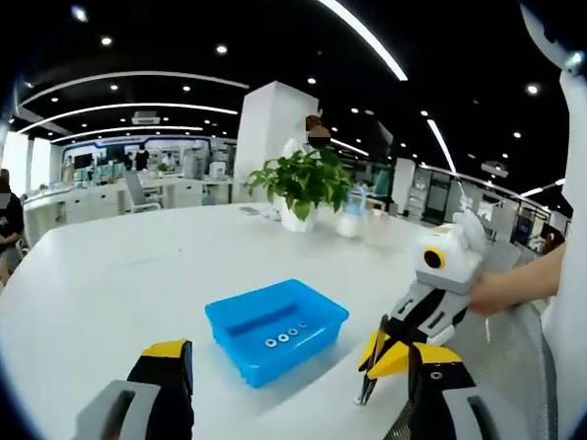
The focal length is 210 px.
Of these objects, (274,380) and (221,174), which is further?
(221,174)

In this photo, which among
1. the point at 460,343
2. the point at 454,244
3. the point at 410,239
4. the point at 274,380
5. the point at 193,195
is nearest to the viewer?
the point at 454,244

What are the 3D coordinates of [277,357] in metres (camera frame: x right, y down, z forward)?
(-0.018, 0.144, 0.184)

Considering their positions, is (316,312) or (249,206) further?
(249,206)

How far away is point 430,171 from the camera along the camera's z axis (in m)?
4.589

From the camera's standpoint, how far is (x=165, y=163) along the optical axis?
14.356 ft

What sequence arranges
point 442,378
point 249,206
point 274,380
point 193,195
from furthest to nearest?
1. point 193,195
2. point 249,206
3. point 274,380
4. point 442,378

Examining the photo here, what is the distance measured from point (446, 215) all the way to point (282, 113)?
4.577 metres

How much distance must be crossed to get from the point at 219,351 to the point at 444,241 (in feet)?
1.002

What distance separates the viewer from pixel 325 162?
74.0cm

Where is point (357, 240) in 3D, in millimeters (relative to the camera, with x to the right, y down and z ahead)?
(259, 79, 811)

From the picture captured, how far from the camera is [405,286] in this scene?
1.523 feet

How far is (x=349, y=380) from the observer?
200 mm

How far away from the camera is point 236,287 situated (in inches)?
15.39

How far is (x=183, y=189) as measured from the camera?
8.143 ft

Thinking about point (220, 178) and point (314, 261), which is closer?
point (314, 261)

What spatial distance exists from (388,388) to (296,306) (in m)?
0.210

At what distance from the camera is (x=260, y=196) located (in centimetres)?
297.0

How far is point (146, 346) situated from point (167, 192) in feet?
8.847

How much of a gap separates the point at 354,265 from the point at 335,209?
27.3 centimetres

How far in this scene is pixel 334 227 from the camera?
95.6cm

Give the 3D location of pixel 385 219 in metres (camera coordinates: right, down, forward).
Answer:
(0.336, -0.008, 0.713)

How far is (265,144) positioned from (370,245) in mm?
2714
